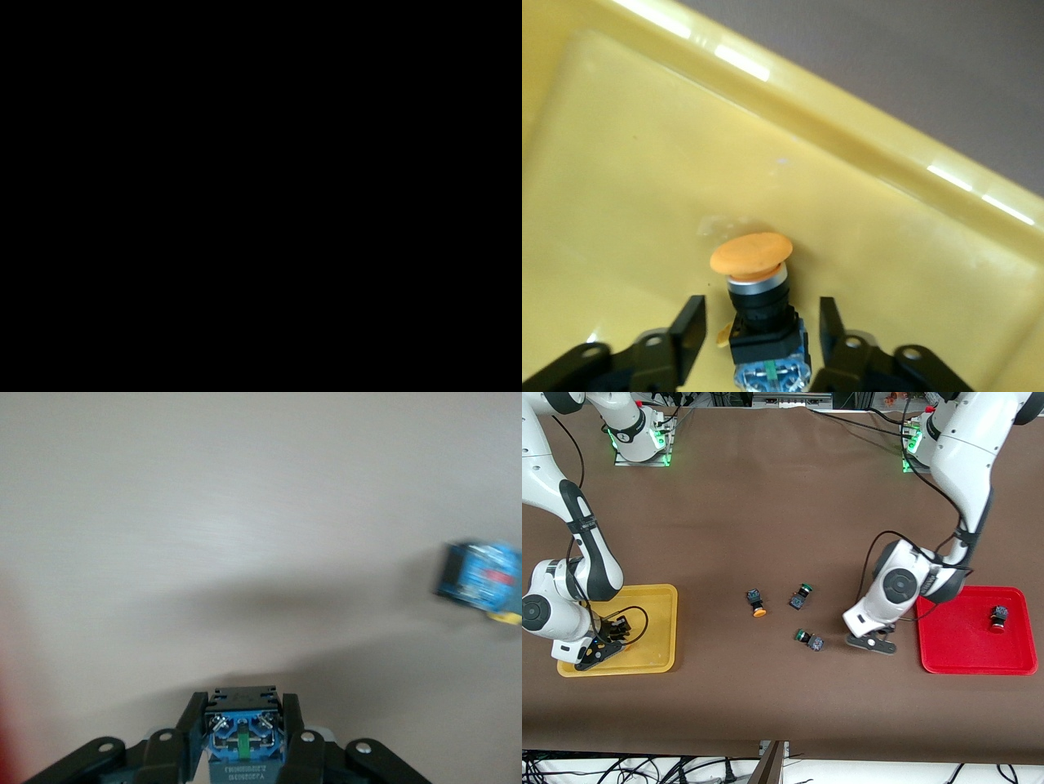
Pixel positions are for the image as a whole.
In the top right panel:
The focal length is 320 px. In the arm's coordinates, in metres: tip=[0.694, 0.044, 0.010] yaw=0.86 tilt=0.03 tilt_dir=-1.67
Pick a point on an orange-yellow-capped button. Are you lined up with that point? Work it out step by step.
Orange-yellow-capped button: pixel (754, 275)
Going straight down, the gripper lands at: (764, 312)
Gap right in the picture: about -0.003 m
Gap up in the picture: about 0.026 m
Picture right, in the arm's axes = (cos(yaw), sin(yaw)) = (cos(0.86), sin(0.86)) = (0.652, 0.758)
Picture up, in the arm's axes = (-sin(yaw), cos(yaw)) = (-0.758, 0.652)
Move = gap right * picture right + gap up * picture up = -0.003 * (0.652, 0.758) + 0.026 * (-0.758, 0.652) = (-0.022, 0.015) m
Goal = tip + move = (0.694, 0.044) + (-0.022, 0.015) = (0.672, 0.059) m
Distance to move = sqrt((-0.022)^2 + 0.015^2) = 0.027 m
Lined up (within 0.02 m)? 0.027 >= 0.02, so no
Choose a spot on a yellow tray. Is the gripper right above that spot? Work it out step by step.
Yellow tray: pixel (644, 163)
Going straight down, the gripper lands at: (764, 312)
Gap right in the picture: about -0.062 m
Gap up in the picture: about 0.077 m
Picture right, in the arm's axes = (cos(yaw), sin(yaw)) = (cos(0.86), sin(0.86)) = (0.652, 0.758)
Picture up, in the arm's axes = (-sin(yaw), cos(yaw)) = (-0.758, 0.652)
Move = gap right * picture right + gap up * picture up = -0.062 * (0.652, 0.758) + 0.077 * (-0.758, 0.652) = (-0.099, 0.003) m
Goal = tip + move = (0.694, 0.044) + (-0.099, 0.003) = (0.595, 0.047) m
Distance to move = sqrt((-0.099)^2 + 0.003^2) = 0.099 m
Lined up (within 0.02 m)? 0.099 >= 0.02, so no
